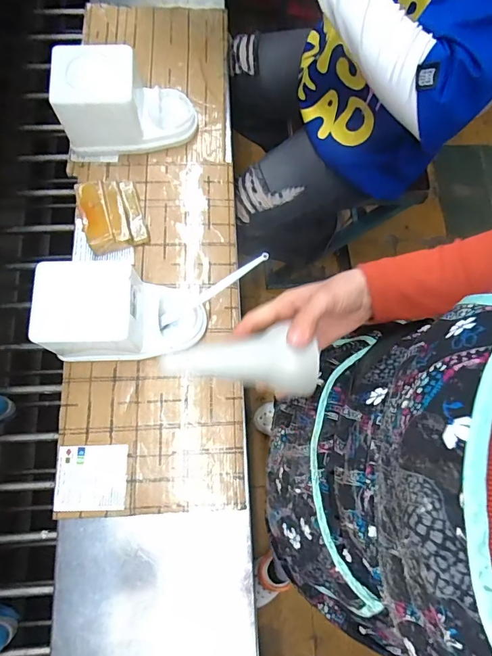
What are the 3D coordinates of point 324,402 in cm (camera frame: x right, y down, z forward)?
(7.6, 7.2, 39.1)

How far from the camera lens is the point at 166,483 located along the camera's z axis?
511mm

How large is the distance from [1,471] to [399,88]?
909 millimetres

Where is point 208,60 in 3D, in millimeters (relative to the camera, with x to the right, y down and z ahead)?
(-67, -474, 722)

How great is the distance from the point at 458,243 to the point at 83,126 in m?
0.516

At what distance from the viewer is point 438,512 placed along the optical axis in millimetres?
179

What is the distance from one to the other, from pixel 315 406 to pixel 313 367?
0.207 feet

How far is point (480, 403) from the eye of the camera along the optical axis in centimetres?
18.6

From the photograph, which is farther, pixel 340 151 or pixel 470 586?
pixel 340 151

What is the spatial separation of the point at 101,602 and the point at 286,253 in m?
0.805

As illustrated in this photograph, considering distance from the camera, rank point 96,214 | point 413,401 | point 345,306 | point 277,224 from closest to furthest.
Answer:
1. point 413,401
2. point 345,306
3. point 96,214
4. point 277,224

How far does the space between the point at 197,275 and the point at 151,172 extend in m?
0.186

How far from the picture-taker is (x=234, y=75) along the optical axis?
3.021 feet

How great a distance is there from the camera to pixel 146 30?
69.6cm

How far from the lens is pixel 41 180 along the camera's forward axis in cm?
105.0

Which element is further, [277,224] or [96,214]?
[277,224]

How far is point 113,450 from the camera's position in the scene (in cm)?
51.6

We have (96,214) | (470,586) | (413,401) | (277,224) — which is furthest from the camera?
(277,224)

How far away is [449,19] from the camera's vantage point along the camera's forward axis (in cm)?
43.3

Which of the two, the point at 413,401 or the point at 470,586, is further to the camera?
the point at 413,401

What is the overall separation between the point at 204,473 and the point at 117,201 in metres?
0.394

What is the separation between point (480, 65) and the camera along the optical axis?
16.40 inches

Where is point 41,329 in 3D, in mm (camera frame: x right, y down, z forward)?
(-226, 2, 449)
